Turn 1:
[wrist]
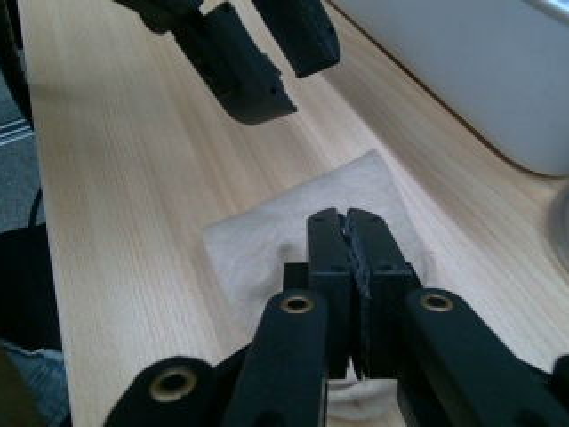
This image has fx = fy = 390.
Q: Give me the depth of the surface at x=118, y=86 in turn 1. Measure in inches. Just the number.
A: 10.2
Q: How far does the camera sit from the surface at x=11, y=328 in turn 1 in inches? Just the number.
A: 10.1
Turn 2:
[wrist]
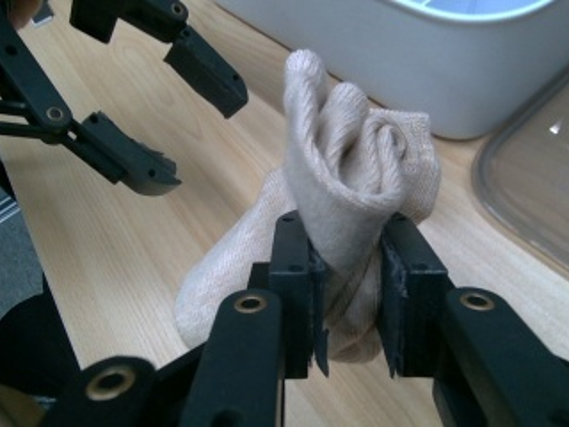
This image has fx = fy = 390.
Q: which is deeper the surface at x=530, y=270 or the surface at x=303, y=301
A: surface at x=530, y=270
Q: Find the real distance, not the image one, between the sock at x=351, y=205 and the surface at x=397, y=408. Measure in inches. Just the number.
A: 4.8
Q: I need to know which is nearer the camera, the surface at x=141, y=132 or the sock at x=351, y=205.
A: sock at x=351, y=205
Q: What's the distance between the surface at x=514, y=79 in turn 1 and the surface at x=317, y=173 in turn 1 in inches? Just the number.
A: 3.9
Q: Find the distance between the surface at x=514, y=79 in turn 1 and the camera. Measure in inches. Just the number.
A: 6.3
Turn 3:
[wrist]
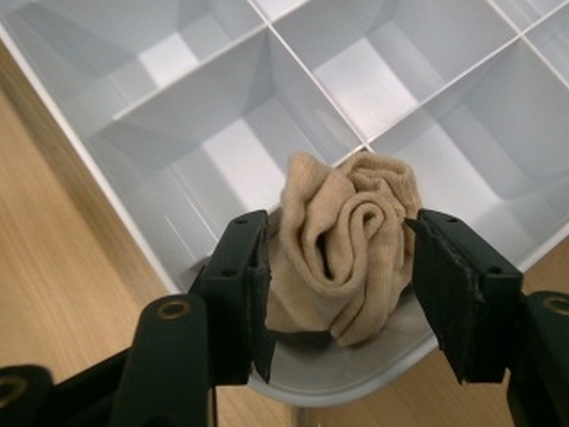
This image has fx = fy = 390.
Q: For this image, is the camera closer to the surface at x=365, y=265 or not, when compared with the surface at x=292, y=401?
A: no
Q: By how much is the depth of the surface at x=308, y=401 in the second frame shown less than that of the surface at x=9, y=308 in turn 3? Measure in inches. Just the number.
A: 1.0
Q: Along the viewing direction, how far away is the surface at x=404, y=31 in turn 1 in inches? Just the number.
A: 8.4
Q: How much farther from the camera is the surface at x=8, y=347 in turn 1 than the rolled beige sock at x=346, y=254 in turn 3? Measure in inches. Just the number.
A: 4.9
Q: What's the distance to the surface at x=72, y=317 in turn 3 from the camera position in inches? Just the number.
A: 7.5
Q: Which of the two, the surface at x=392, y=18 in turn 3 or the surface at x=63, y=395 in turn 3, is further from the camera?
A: surface at x=392, y=18 in turn 3
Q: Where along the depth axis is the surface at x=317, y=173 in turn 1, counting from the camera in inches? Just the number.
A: 8.0
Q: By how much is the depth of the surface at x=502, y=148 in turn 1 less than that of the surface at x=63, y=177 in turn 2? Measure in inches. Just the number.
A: 3.7
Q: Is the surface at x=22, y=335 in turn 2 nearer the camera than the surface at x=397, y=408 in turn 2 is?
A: no
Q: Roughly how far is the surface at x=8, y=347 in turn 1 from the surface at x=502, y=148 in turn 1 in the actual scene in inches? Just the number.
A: 12.2
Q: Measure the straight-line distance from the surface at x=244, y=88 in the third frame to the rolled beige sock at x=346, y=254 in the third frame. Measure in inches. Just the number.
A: 3.8
